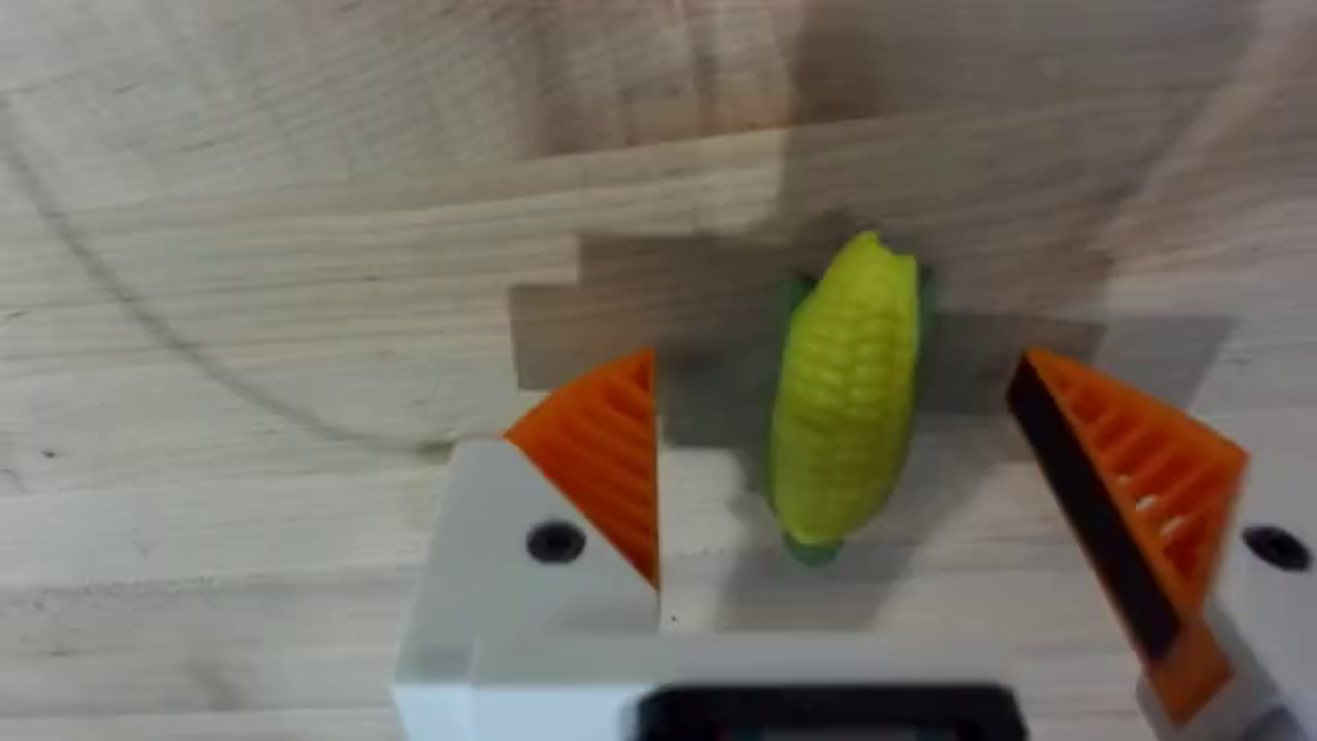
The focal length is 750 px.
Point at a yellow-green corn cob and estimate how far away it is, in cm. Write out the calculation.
Position in the image: (844, 408)
Edges: (780, 379), (912, 401)
Apparent span = √((912 − 780)² + (401 − 379)²) = 134 px
True span ≈ 3.0 cm
Distance = focal length × true span ÷ apparent span = 750 × 3.0 ÷ 134 = 16.8 cm
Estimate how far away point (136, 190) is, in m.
0.18
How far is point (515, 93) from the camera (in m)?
0.17
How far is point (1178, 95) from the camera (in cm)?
15.8
